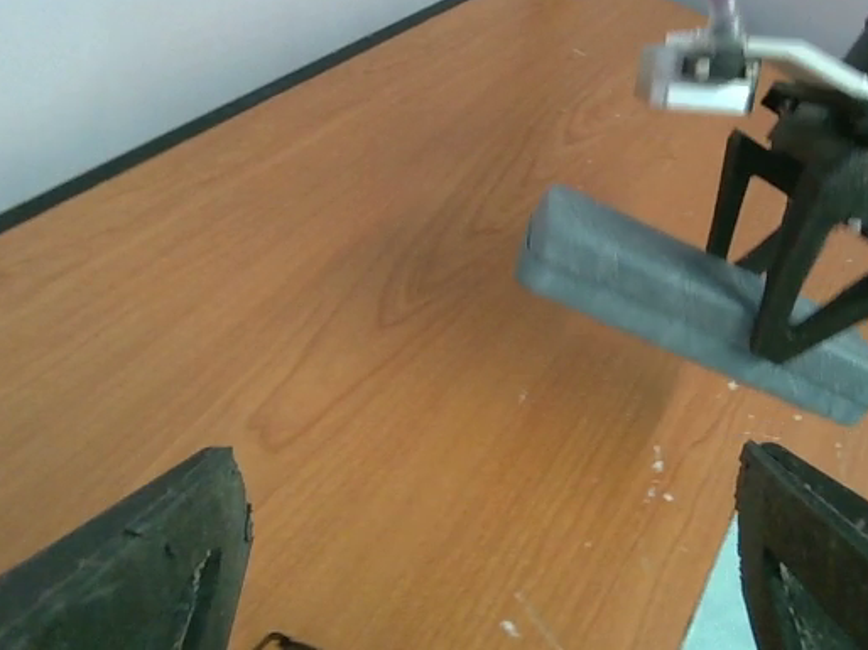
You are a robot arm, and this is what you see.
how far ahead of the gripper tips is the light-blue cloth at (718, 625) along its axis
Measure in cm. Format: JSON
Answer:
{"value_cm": 12.7}
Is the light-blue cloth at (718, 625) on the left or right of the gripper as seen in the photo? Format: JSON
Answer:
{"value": "right"}
